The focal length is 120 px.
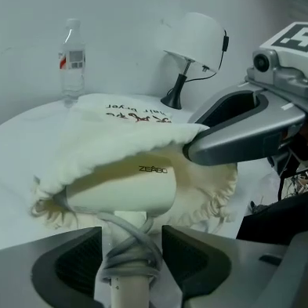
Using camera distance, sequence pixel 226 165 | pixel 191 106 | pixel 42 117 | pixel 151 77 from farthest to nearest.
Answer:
pixel 191 106
pixel 151 77
pixel 42 117
pixel 226 165

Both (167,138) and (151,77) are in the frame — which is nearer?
(167,138)

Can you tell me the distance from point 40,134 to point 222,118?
1.017ft

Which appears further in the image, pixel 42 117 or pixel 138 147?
pixel 42 117

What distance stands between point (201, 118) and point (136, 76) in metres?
0.436

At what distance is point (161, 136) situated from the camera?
0.082m

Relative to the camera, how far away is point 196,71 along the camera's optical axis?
1.455 feet

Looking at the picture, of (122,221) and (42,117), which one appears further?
(42,117)

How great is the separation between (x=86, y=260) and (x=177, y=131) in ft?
0.354

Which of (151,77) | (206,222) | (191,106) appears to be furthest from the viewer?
(191,106)

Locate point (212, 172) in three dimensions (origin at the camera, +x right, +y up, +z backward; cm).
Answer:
(6.3, -1.9, -12.2)

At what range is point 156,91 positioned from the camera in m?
0.538

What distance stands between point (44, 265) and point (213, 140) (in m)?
0.123

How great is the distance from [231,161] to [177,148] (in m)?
0.045

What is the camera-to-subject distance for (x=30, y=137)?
0.163 m

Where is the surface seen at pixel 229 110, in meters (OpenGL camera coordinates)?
(0.081, 0.048, -0.119)

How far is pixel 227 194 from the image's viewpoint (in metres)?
0.119

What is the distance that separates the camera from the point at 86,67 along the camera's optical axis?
30.6 cm

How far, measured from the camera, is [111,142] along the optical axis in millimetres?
72

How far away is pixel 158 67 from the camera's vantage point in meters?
0.460

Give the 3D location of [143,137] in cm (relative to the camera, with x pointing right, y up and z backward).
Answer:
(-0.7, 1.1, -7.7)

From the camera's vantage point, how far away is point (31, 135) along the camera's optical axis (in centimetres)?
16.9

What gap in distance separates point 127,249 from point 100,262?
0.028 m
